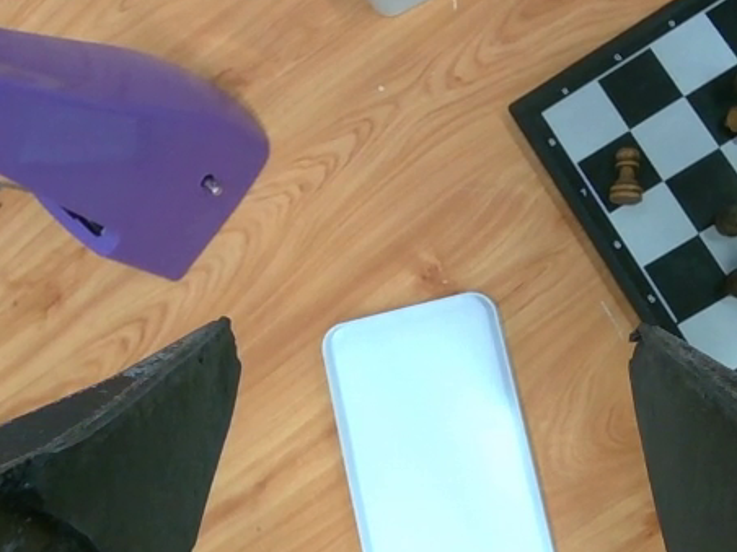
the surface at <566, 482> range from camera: 362 millimeters
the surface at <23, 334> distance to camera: 478 millimeters
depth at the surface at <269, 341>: 422 millimeters
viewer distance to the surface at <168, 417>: 114 millimeters
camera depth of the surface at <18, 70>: 294 millimeters
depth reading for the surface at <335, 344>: 404 millimeters
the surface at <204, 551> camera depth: 426 millimeters
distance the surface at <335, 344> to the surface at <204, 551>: 146 millimeters
